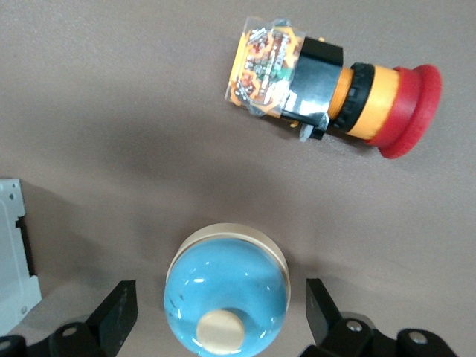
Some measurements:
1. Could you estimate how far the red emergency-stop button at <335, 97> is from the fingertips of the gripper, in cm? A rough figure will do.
Looks like 12 centimetres.
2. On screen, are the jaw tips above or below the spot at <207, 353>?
In the picture, the jaw tips are above the spot at <207, 353>.
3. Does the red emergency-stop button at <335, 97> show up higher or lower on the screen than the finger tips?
In the camera image, the red emergency-stop button at <335, 97> appears higher than the finger tips.
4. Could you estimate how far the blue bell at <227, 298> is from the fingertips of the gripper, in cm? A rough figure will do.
Looks like 4 centimetres.
